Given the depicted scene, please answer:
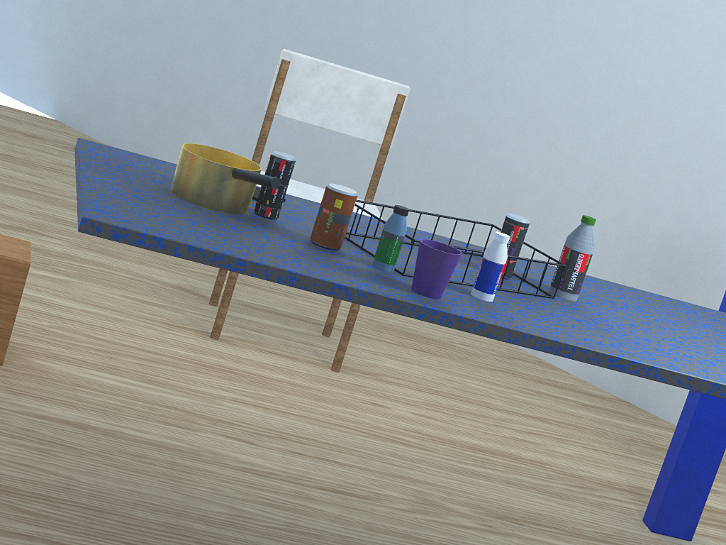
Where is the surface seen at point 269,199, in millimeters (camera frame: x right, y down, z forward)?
(-193, -149, 3746)

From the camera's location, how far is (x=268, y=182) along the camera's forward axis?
138.95 inches

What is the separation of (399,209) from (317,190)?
2.160m

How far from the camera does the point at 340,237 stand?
365.4cm

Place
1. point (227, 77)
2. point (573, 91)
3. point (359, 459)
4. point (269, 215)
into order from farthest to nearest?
point (227, 77) → point (573, 91) → point (359, 459) → point (269, 215)

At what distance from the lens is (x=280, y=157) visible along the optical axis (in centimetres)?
372.7

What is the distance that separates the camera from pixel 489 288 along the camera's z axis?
3635mm

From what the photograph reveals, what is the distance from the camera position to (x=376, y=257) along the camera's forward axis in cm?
362.4

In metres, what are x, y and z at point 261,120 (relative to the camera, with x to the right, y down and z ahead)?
(-0.405, -0.610, 7.324)

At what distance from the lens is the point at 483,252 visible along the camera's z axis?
371.2 cm

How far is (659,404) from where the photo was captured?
622.3 cm

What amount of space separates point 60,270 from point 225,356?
2.288ft

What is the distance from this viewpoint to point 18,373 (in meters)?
4.634

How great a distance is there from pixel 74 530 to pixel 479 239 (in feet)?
10.279

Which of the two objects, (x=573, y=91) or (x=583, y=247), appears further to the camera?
(x=573, y=91)

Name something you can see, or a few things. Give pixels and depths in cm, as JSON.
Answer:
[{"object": "can", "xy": [271, 196], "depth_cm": 374.4}, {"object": "cup", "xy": [434, 267], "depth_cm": 349.0}]

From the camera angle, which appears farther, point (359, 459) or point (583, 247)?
point (359, 459)

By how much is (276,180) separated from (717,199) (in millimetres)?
2908
